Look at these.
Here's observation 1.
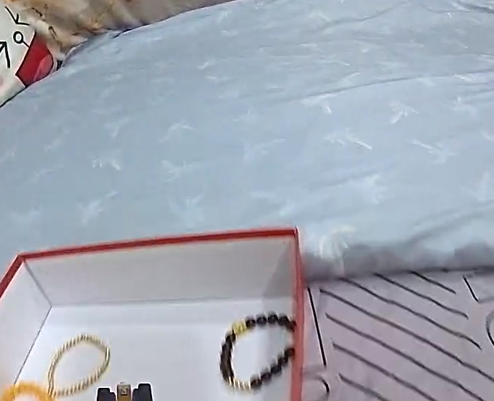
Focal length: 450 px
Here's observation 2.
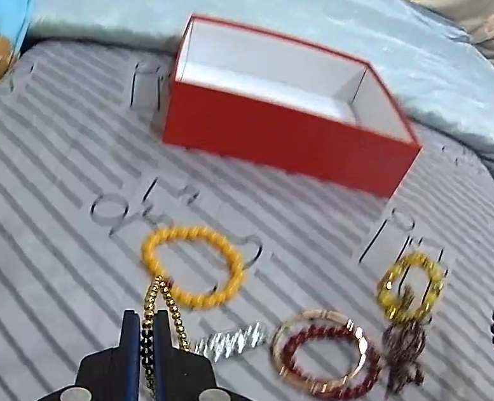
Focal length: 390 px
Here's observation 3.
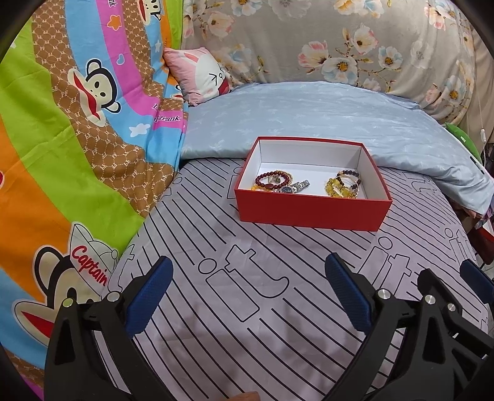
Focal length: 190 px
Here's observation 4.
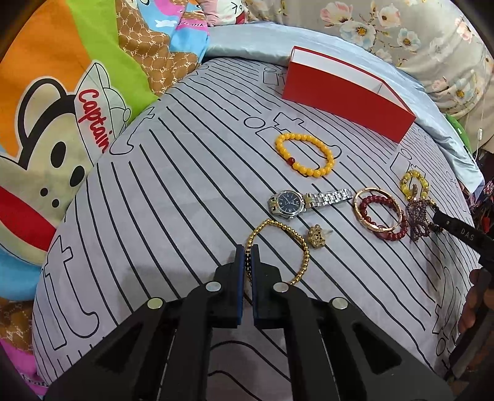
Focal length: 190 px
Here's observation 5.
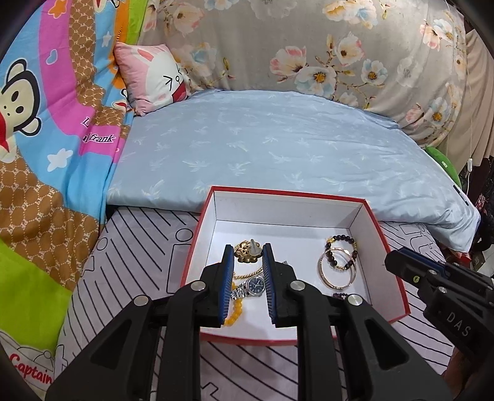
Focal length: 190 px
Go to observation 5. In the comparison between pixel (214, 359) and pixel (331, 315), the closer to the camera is pixel (331, 315).
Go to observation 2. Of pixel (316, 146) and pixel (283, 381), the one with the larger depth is pixel (316, 146).
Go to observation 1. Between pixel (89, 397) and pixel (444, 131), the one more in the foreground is pixel (89, 397).
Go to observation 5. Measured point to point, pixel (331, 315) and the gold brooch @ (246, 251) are 7.7 cm apart.
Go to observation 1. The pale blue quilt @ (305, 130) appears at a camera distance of 48.9 cm.
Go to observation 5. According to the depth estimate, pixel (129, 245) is 23.8 cm from the camera.
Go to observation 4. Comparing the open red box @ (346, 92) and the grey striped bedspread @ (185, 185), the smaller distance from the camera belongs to the grey striped bedspread.
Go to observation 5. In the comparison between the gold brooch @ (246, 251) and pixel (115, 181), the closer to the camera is the gold brooch @ (246, 251).
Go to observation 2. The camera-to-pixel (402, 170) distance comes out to 35.1 cm.
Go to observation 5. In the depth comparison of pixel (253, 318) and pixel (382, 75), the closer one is pixel (253, 318).
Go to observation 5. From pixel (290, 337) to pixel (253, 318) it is 4.7 cm.
